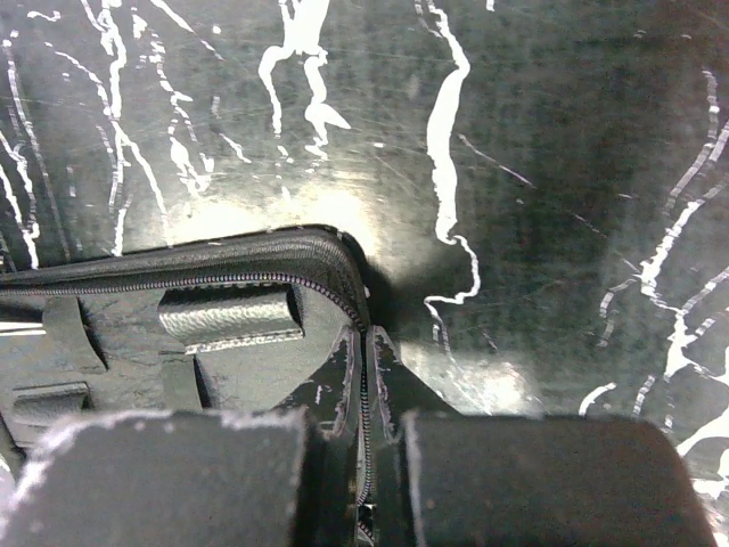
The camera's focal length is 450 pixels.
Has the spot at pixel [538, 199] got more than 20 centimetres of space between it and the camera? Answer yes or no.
No.

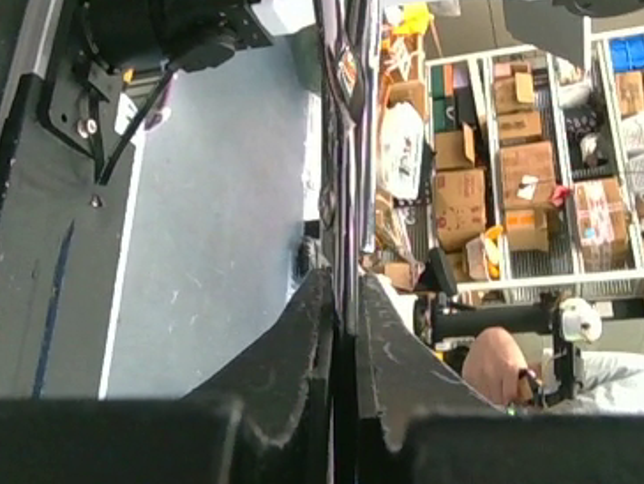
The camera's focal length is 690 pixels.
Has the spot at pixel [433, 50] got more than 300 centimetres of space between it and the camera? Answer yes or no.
Yes.

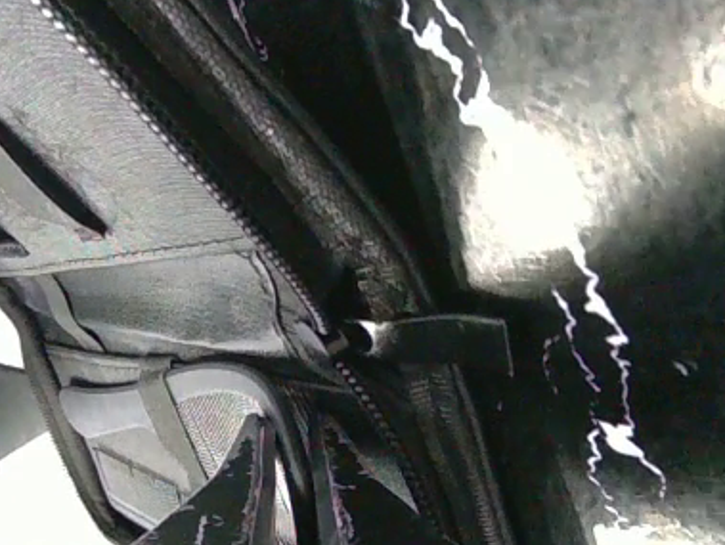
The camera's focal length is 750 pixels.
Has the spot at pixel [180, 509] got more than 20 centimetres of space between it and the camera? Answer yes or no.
No.

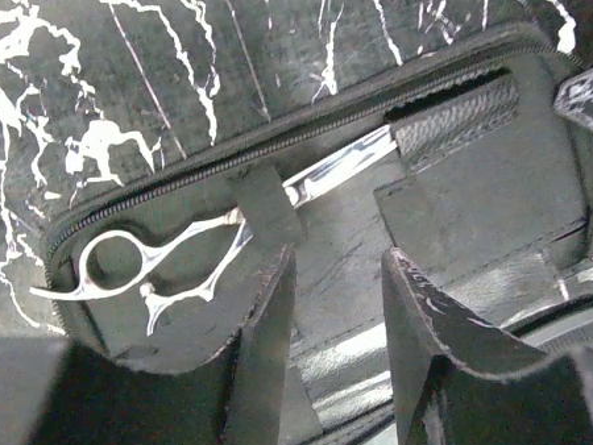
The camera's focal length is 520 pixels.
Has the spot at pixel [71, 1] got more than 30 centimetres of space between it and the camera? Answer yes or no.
No.

